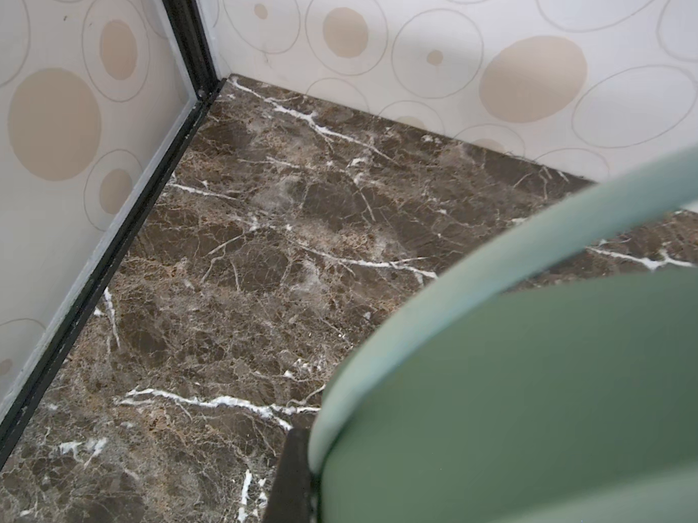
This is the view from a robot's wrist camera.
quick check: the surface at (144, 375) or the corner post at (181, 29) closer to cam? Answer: the surface at (144, 375)
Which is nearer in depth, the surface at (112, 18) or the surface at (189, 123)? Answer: the surface at (112, 18)
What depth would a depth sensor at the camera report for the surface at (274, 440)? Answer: approx. 0.334 metres
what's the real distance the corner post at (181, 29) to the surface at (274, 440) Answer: approx. 0.484 metres
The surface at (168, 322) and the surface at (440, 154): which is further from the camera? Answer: the surface at (440, 154)
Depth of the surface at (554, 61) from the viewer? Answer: approx. 0.386 metres
